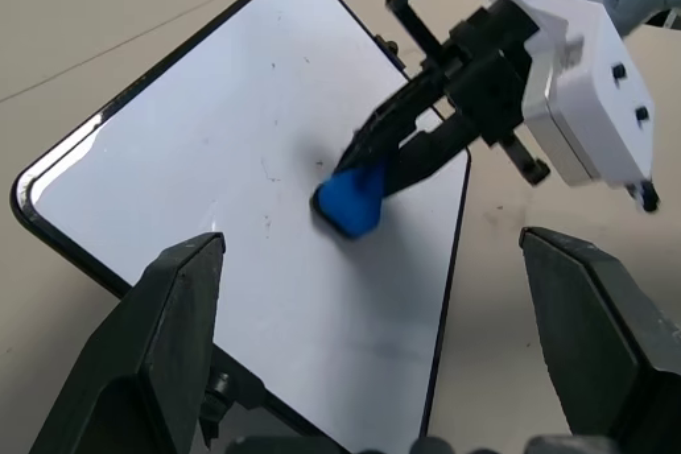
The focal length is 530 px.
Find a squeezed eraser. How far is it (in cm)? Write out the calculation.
Pixel: (350, 198)
Endpoints: (345, 170), (363, 235)
Apparent size = √((363 - 345)² + (235 - 170)²) = 67 px
True size ≈ 1.4 cm
Depth = focal length · true size / apparent size = 530 · 1.4 / 67 = 11.1 cm
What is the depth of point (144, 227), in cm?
7.7
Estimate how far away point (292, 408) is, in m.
0.08
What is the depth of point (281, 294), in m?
0.09
